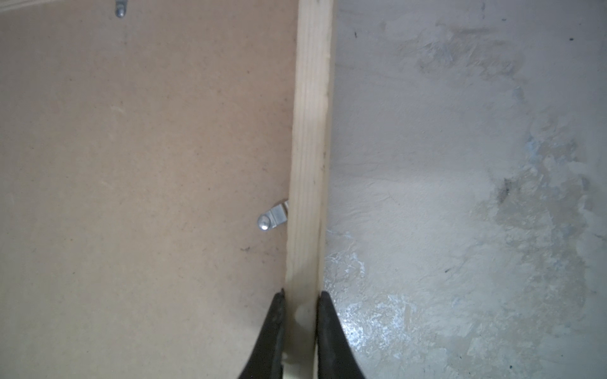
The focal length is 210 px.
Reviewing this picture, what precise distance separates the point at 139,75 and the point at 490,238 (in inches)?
13.51

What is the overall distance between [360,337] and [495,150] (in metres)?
0.196

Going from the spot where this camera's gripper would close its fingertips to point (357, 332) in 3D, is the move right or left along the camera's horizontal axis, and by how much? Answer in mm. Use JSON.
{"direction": "right", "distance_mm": 53}

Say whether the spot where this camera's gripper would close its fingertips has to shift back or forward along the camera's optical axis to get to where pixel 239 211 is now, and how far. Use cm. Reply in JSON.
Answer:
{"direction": "forward", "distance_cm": 9.8}

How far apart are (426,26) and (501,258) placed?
203mm

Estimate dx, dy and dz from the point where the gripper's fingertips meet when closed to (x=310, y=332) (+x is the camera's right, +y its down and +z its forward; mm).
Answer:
(4, -5, -23)

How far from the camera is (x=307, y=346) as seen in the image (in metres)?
0.066

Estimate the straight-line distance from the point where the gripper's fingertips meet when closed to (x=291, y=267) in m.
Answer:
0.023

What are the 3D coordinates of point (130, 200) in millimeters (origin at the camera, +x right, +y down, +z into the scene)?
(-156, 12, 195)

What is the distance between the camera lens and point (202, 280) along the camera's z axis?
0.194m

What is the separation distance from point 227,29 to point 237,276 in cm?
20.8

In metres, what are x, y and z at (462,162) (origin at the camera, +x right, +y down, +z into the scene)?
(0.143, -0.020, 0.187)

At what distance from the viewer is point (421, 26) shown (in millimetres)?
187

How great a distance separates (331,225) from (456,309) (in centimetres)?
13.2

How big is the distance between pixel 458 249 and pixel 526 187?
0.255 ft

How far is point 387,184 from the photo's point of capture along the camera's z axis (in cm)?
18.9

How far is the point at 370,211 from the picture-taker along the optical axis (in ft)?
0.624

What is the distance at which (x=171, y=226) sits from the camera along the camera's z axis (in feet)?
0.637

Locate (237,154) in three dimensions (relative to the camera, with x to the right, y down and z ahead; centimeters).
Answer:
(-5.6, -2.7, 19.2)

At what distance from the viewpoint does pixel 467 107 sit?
7.35 inches

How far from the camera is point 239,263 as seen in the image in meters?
0.193

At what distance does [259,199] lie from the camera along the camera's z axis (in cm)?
19.2
